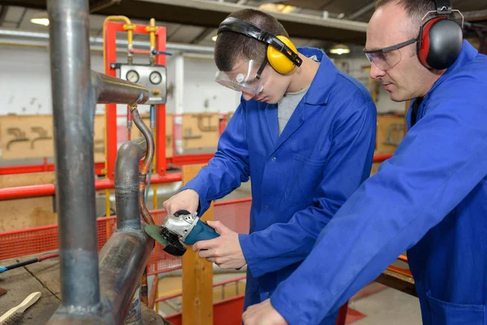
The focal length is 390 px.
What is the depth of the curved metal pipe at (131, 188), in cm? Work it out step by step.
Endpoints: (130, 140), (124, 229)
Physical size ≈ 28.4 cm
Size in pixels = √((130 − 124)² + (229 − 140)²) = 89 px
Depth = focal length × physical size ÷ size in pixels = 390 × 28.4 ÷ 89 = 124.4 cm
